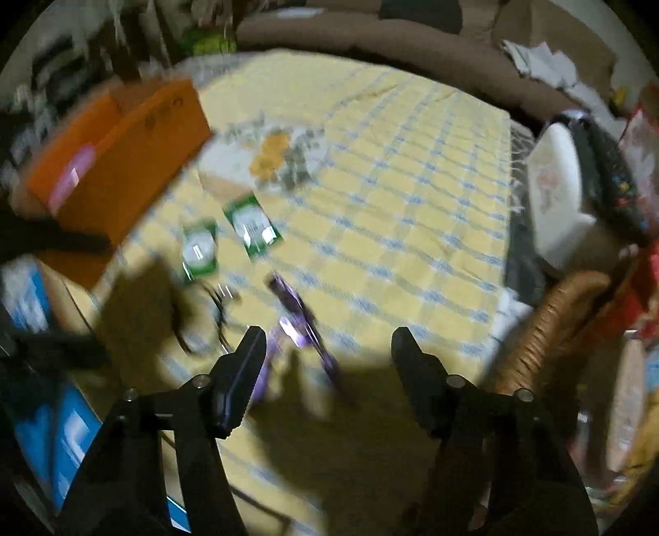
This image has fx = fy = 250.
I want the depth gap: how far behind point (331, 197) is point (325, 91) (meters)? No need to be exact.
approx. 0.09 metres

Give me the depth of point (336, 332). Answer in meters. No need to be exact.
approx. 0.17 metres

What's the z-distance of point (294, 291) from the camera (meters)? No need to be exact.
approx. 0.19 metres

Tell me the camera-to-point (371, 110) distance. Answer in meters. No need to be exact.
approx. 0.29 metres

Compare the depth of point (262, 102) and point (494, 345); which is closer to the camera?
point (494, 345)

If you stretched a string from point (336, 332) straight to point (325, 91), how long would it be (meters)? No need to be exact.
approx. 0.34 metres

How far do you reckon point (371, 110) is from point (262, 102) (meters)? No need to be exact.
approx. 0.16 metres

